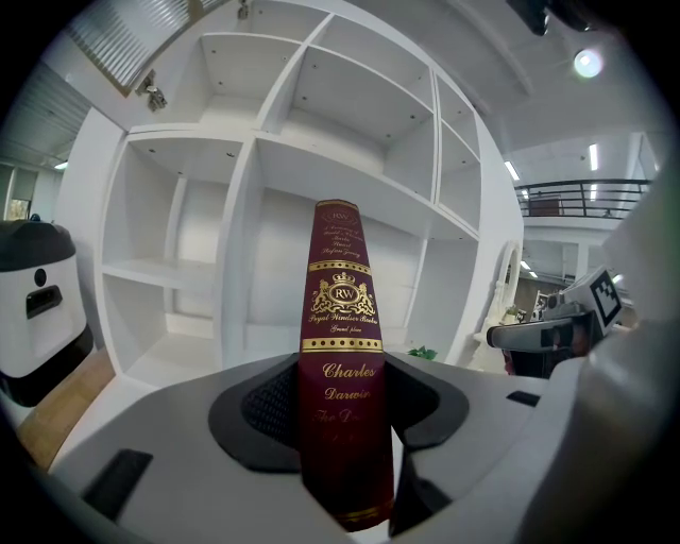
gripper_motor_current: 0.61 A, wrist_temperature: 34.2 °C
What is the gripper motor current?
0.61 A
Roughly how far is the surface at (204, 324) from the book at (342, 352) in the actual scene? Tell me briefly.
It comes to 54.1 cm.
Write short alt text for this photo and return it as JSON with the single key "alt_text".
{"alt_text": "Fisheye view of a gripper holding a dark red object with gold lettering in front of white shelving"}
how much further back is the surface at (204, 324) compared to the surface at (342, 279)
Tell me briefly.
Something like 29.7 cm.
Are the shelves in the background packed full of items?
No, the shelves look mostly empty.
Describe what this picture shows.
A wide-angle view shows a gripper holding a dark red, book-like object with gold decoration upright in front of a large white shelf unit in a bright indoor space.
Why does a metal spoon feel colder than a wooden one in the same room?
Metal conducts heat away from your hand faster than wood does.
